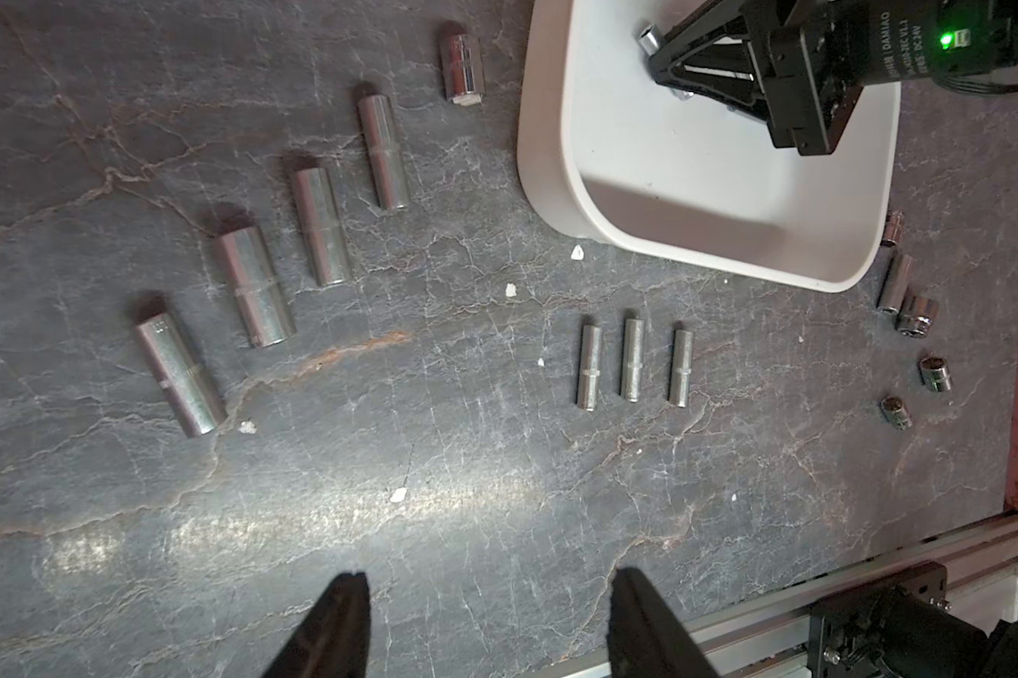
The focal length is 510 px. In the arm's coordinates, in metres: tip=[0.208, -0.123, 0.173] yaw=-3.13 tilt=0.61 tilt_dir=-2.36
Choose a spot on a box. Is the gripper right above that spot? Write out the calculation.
Box: pixel (544, 171)
Where the gripper would land: (333, 402)
Offset right in the image ≈ 0.091 m
Offset up in the image ≈ 0.101 m
Image right, in the arm's axes = (cos(yaw), sin(yaw)) = (cos(-3.13), sin(-3.13)) = (-1.000, -0.012)
Image up, in the arm's axes = (-sin(yaw), cos(yaw)) = (0.012, -1.000)
Move = offset right * image right + offset up * image up = 0.091 * (-1.000, -0.012) + 0.101 * (0.012, -1.000) = (-0.090, -0.102) m
Goal = tip + move = (0.208, -0.123) + (-0.090, -0.102) = (0.118, -0.225) m
Distance to move = sqrt((-0.090)^2 + (-0.102)^2) = 0.136 m
Lined up (within 0.02 m)? 0.136 >= 0.02, so no
